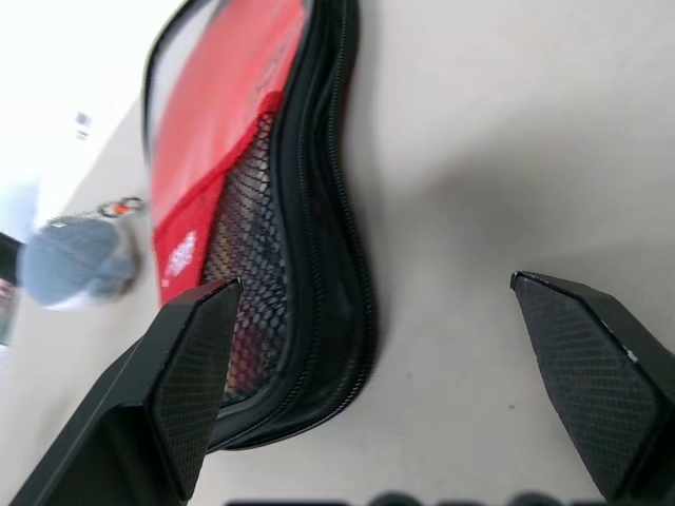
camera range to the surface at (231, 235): 0.159 m
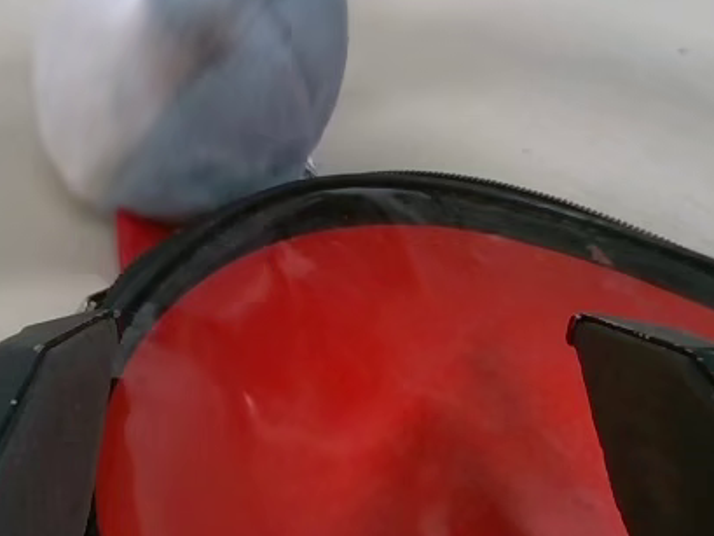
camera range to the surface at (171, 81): 0.150 m
